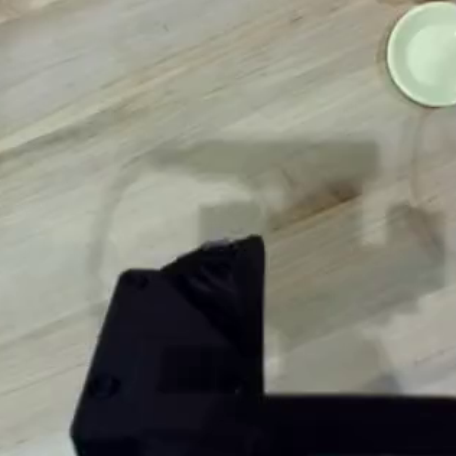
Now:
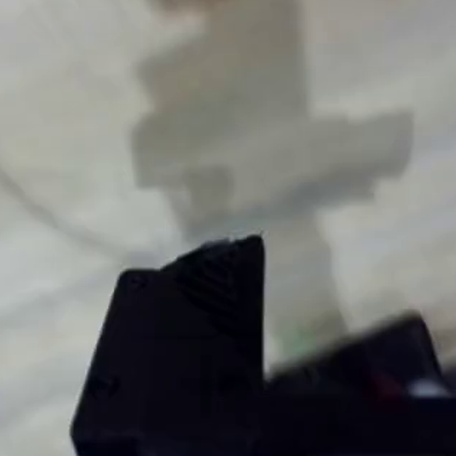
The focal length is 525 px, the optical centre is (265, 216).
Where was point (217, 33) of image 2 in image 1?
[311, 248]
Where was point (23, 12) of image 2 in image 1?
[167, 233]
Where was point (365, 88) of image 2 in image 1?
[439, 293]
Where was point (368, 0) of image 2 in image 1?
[436, 222]
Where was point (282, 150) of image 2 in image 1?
[366, 345]
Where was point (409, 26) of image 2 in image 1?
out of view
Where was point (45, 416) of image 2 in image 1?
out of view
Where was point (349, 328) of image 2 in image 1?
out of view
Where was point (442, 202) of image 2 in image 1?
out of view
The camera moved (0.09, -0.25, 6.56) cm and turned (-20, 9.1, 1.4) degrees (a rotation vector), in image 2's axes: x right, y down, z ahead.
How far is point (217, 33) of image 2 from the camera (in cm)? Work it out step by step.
In image 1: (311, 248)
Lens distortion: small
With the camera's turn undone = (311, 248) rotated by (20, -9.1, -1.4) degrees = (225, 60)
Shift in y = 60 - 33 = 27 px
Pixels from centre = 60 - 216 = -156 px
Depth = (focal length × move down - pixels from centre × move ahead) / shift = (525 × (-0.25) - (-156) × 6.56) / 27 = (-131.25 - (-1023.36)) / 27 = 892.11 / 27 = 33.0 cm
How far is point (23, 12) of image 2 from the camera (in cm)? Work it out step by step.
In image 1: (167, 233)
Lens distortion: small
With the camera's turn undone = (167, 233) rotated by (20, -9.1, -1.4) degrees = (67, 44)
Shift in x = 67 - 23 = 44 px
Pixels from centre = 67 - 265 = -198 px
Depth = (focal length × move right - pixels from centre × move ahead) / shift = (525 × 0.09 - (-198) × 6.56) / 44 = (47.25 - (-1298.88)) / 44 = 1346.13 / 44 = 30.6 cm
